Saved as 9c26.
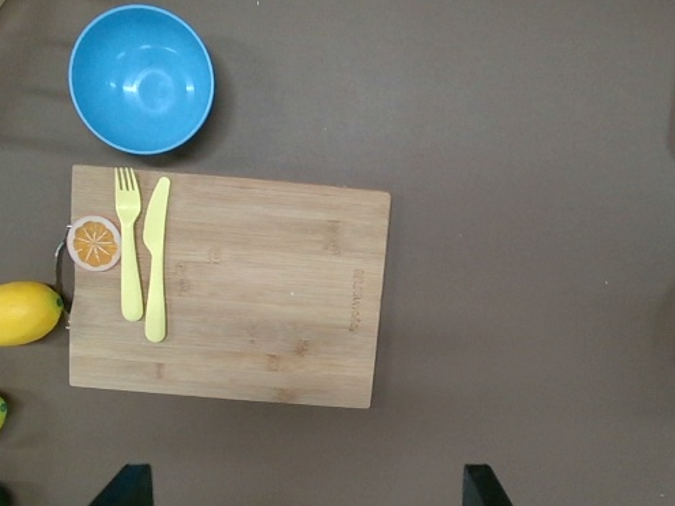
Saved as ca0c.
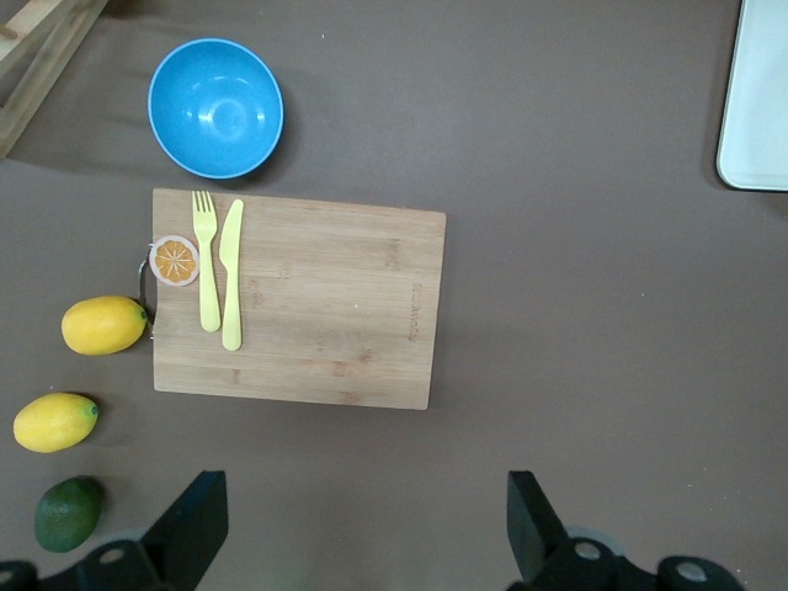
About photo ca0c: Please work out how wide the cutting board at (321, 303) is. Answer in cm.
32.5 centimeters, roughly.
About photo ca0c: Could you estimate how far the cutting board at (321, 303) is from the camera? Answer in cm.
The cutting board at (321, 303) sits about 55.4 centimeters away.
